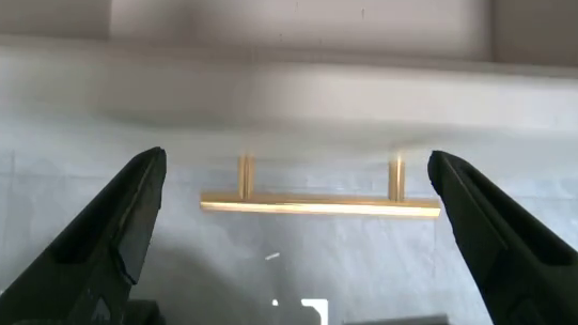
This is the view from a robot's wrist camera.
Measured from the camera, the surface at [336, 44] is 30.1 cm away.
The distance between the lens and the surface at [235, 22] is 29.2 cm.
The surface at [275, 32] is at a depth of 29.5 cm.
